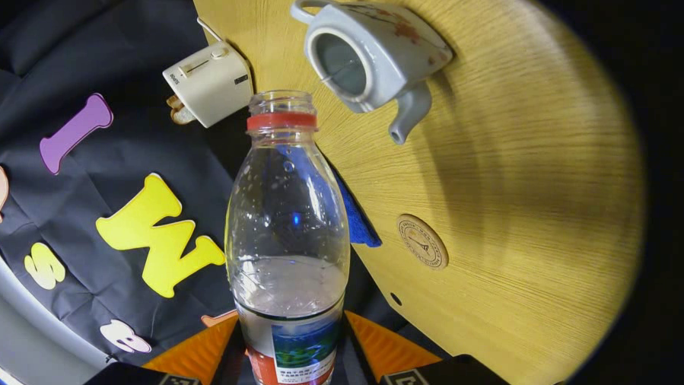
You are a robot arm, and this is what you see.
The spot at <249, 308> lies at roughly 8.5cm from the camera.
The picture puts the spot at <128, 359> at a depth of 46.3cm.
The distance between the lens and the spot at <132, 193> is 47.0cm.
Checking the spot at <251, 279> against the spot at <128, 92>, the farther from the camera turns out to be the spot at <128, 92>.
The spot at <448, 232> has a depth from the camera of 21.8cm.
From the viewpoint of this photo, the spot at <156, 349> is 52.4cm away.
